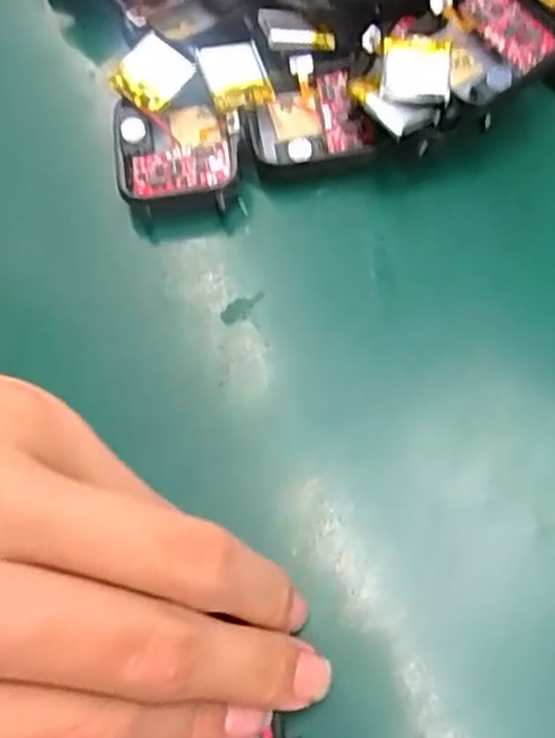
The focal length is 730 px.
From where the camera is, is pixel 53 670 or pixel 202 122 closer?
pixel 53 670

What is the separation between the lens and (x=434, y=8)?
22.1 cm

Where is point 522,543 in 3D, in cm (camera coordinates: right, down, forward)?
(21.2, 15.1, 60.7)

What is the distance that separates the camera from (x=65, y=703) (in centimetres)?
12.6

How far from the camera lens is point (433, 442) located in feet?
2.016

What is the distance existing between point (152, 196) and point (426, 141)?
8.3 cm

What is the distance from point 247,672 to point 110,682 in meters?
0.031

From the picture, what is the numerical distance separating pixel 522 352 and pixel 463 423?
3.04 inches

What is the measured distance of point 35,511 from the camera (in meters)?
0.126

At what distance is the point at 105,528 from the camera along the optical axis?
13.0 cm

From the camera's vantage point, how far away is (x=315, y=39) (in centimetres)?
23.2

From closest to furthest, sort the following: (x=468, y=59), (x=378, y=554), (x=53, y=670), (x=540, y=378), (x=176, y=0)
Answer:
(x=53, y=670) < (x=468, y=59) < (x=176, y=0) < (x=540, y=378) < (x=378, y=554)

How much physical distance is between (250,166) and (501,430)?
0.435 m

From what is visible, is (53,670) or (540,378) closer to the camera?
(53,670)

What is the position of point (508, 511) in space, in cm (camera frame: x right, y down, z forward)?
(20.0, 12.4, 61.1)

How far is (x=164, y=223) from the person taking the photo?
0.763 feet

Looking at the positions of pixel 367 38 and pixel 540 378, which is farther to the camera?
pixel 540 378

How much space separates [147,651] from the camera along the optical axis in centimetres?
12.9

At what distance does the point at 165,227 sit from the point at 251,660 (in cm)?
13.7

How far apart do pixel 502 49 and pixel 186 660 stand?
190 millimetres

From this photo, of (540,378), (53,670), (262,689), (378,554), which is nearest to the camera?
(53,670)

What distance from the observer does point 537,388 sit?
583 mm

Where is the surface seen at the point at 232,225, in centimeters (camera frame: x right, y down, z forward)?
(-1.3, -4.4, 23.1)
